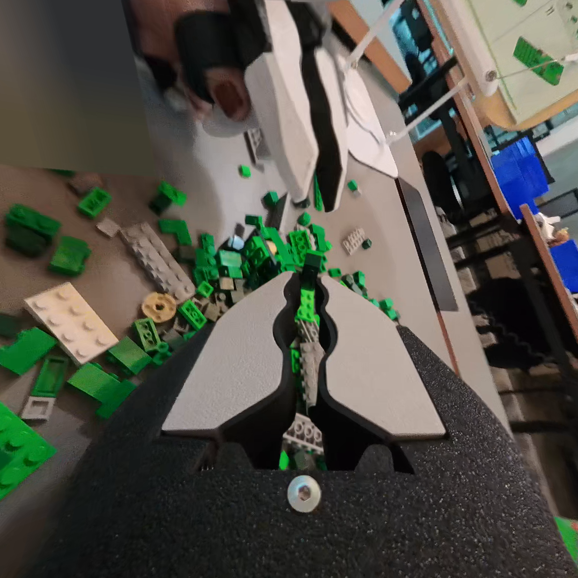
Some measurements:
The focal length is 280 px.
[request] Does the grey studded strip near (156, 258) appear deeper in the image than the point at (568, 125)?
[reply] No
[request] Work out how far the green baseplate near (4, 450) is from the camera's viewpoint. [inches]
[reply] 4.0 inches
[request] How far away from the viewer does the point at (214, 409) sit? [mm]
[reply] 68 millimeters
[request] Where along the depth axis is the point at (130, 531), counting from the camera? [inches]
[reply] 1.8 inches
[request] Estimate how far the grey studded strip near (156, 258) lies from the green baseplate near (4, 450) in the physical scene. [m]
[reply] 0.095 meters
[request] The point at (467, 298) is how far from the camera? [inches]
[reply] 65.4 inches
